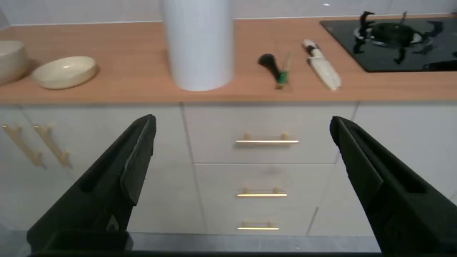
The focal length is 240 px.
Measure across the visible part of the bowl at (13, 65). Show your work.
Actual span ≈ 10.1 cm
Edge pixels: (13, 41), (13, 81)
Span in the image = 81 - 41 = 40 px
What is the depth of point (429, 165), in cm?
63.7
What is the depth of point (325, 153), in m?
0.616
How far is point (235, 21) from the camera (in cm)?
89.4
